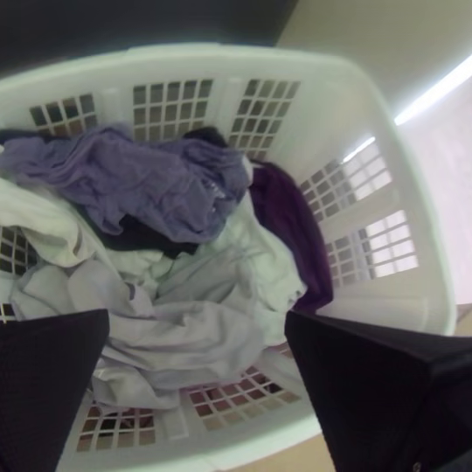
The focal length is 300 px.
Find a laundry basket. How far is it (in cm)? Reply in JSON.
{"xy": [373, 114], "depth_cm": 34.7}
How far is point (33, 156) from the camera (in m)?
0.303
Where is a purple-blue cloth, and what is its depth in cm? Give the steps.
Position in the image: (137, 179)
Edge pixels: (111, 235), (128, 133)
Size in pixels = √((128 − 111)² + (235 − 133)²) = 103 px
Real size ≈ 12.7 cm
Distance from the camera = focal length × real size ÷ size in pixels = 300 × 12.7 ÷ 103 = 37.0 cm
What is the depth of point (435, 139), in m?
0.448
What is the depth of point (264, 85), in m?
0.366
